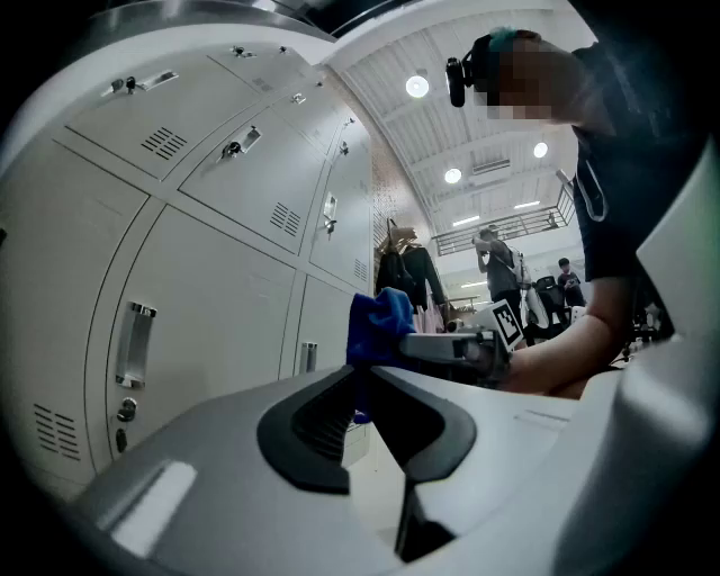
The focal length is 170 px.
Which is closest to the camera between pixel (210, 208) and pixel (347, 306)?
pixel (210, 208)
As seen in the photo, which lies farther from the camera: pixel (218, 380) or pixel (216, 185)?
pixel (216, 185)
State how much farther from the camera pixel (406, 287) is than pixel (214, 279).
1065 mm
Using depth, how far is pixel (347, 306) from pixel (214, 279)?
332 mm
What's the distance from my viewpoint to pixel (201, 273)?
202 mm
